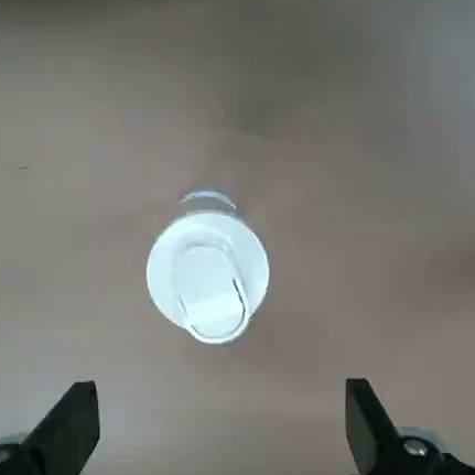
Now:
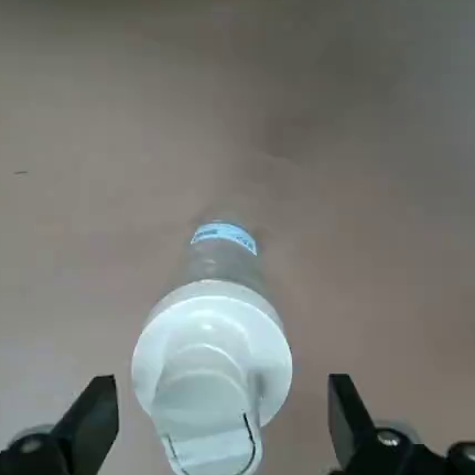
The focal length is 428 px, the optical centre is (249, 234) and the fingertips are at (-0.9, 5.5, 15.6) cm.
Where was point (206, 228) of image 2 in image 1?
[191, 197]
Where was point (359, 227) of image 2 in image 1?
[326, 189]
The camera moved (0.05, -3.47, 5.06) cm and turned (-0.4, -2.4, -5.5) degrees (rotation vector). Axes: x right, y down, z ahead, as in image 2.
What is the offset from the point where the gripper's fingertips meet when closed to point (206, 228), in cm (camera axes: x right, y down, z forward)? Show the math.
Same point in image 1: (191, 197)
Lens distortion: small
Corrected for the turn = (191, 197) rotated by (0.4, 2.4, 5.5) degrees = (213, 190)
Disparity in y = 190 − 228 = -38 px
Pixels from centre = 190 − 234 = -44 px
Depth = (focal length × move down − pixels from centre × move ahead) ÷ disparity = (428 × (-3.47) − (-44) × 5.06) ÷ (-38) = (-1485.16 − (-222.64)) ÷ (-38) = -1262.52 ÷ (-38) = 33.2 cm
Right of the camera = (x − centre x) × depth ÷ focal length = (206 − 249) × 33.2 ÷ 428 = -3.3 cm
Down from the camera = (y − centre y) × depth ÷ focal length = (228 − 234) × 33.2 ÷ 428 = -0.5 cm
From the fingertips = (right, down, depth) − fingertips = (-3.3, -0.5, 33.2) − (-0.9, 5.5, 15.6) = (-2.4, -6.0, 17.6) cm
Would closing now pinch that exact spot? no
